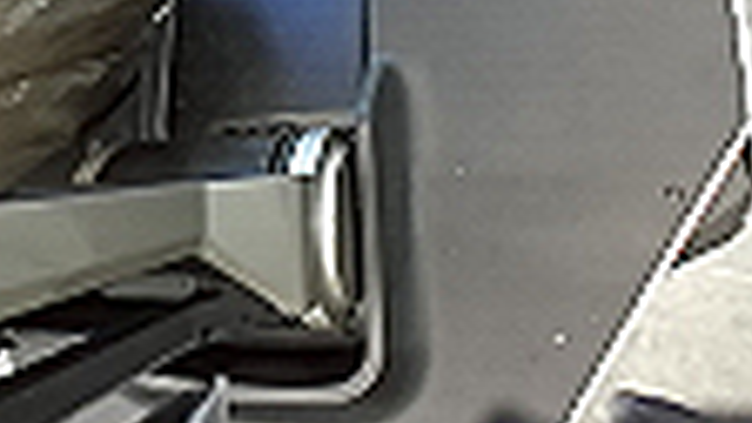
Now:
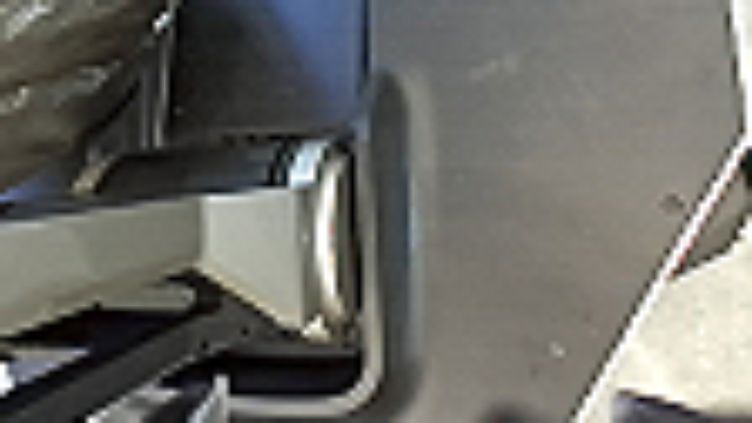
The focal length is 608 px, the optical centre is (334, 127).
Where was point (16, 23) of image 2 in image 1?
[16, 17]
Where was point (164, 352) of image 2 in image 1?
[164, 338]
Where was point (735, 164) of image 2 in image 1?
[735, 155]
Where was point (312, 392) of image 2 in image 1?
[312, 381]
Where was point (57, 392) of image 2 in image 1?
[49, 379]
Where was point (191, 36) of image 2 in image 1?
[191, 30]
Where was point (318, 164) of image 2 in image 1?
[319, 155]
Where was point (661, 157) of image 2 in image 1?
[663, 146]
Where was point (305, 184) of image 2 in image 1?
[306, 173]
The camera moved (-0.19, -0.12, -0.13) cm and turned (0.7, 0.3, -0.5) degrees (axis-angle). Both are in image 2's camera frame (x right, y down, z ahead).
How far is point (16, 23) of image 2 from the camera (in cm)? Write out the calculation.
Same point in image 1: (16, 17)
Lens distortion: small
Corrected for the turn = (16, 17) rotated by (-0.7, -0.3, 0.5) degrees = (14, 22)
Parallax in x = 14 - 16 = -2 px, too small to triangulate
Estimated depth: about 30.7 cm
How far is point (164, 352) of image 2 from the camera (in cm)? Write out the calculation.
Same point in image 1: (164, 338)
Lens distortion: small
Corrected for the turn = (164, 338) rotated by (-0.7, -0.3, 0.5) degrees = (158, 345)
Parallax in y = 345 - 352 = -7 px, too small to triangulate
Estimated depth: about 25.0 cm
